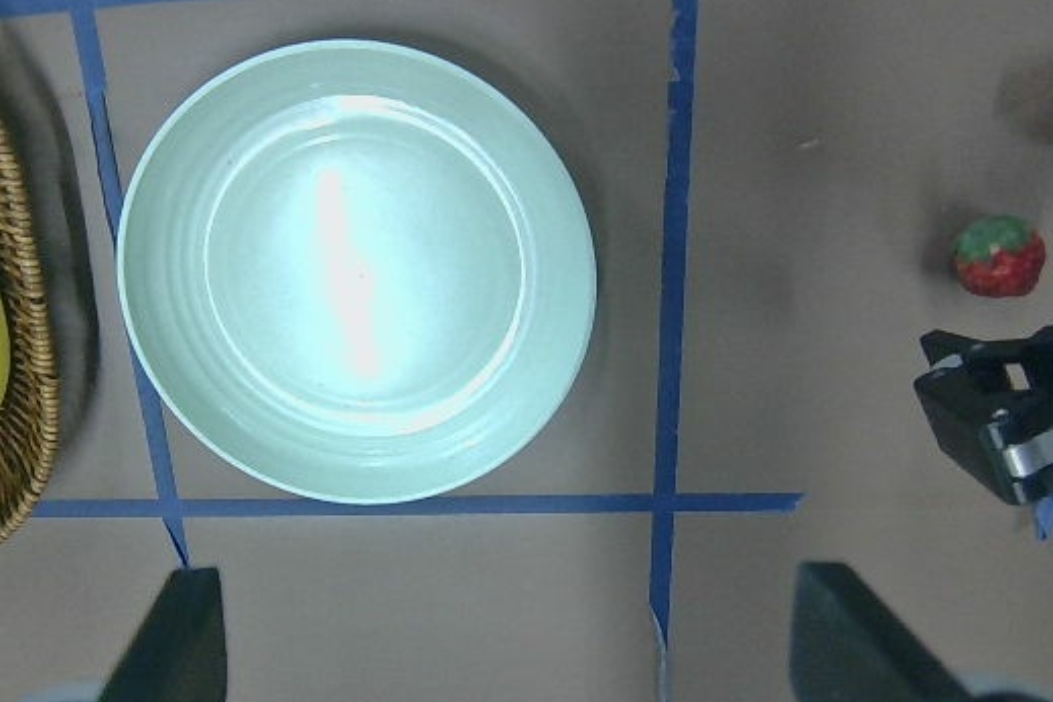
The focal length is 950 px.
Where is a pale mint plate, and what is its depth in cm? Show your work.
Position in the image: (356, 248)
Endpoints: (118, 271), (593, 271)
Apparent span = 593 - 118 = 475 px
Real span ≈ 19.6 cm
Distance from the camera = focal length · real span / apparent span = 950 · 19.6 / 475 = 39.2 cm
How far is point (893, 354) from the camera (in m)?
0.41
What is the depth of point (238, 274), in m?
0.41
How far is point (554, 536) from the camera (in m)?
0.45
